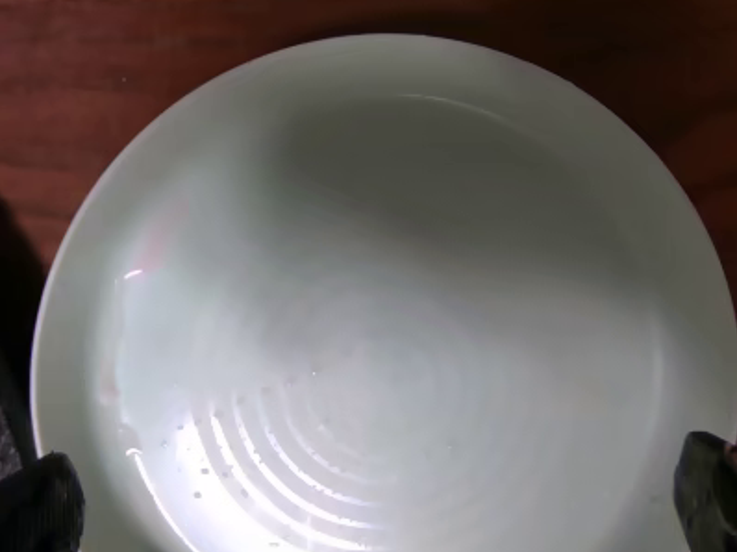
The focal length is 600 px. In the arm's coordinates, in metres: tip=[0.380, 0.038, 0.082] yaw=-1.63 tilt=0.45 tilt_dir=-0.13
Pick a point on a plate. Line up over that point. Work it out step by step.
Plate: pixel (386, 343)
Going straight down, the gripper lands at: (351, 392)
Offset right in the image ≈ 0.010 m
Offset up in the image ≈ 0.015 m
Image right, in the arm's axes = (cos(yaw), sin(yaw)) = (cos(-1.63), sin(-1.63)) = (-0.059, -0.998)
Image up, in the arm's axes = (-sin(yaw), cos(yaw)) = (0.998, -0.059)
Move = offset right × image right + offset up × image up = 0.010 × (-0.059, -0.998) + 0.015 × (0.998, -0.059) = (0.014, -0.011) m
Target = tip + move = (0.380, 0.038) + (0.014, -0.011) = (0.394, 0.027) m
Distance to move = √(0.014² + (-0.011)²) = 0.018 m
Lined up already (within 0.02 m)? 0.018 < 0.02, so yes
